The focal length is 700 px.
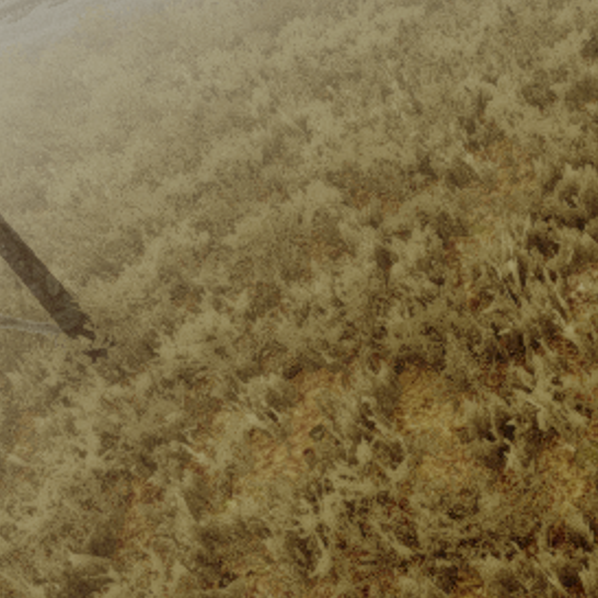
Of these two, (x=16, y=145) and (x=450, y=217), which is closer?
(x=450, y=217)

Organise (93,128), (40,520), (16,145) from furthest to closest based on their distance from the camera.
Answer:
(16,145) > (93,128) > (40,520)

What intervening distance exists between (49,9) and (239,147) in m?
9.04

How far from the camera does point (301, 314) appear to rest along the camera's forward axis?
4.91m

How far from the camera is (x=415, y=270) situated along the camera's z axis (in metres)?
4.63

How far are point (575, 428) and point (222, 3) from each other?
28.2 feet

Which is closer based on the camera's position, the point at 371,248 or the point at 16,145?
the point at 371,248

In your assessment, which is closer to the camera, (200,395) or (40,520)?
(40,520)

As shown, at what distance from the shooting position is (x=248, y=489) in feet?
14.5

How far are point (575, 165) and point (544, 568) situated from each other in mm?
2687

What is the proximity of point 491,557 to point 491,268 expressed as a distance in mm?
1801

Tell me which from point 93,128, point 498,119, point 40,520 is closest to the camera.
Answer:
point 40,520

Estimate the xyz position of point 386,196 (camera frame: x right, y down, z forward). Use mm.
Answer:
(729, -857, 5617)

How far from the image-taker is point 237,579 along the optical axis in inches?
154

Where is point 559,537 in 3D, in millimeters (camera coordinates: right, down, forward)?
(1229, 1082, 3360)

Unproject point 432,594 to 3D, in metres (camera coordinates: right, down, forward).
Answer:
(0.62, 1.26, 3.31)

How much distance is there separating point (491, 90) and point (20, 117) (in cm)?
756

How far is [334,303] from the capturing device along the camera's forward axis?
4484mm

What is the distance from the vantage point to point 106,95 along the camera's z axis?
892cm

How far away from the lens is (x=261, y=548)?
4106 mm

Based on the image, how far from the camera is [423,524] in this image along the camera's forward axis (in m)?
3.26

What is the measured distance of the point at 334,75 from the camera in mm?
7374

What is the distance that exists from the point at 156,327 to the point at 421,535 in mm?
2741
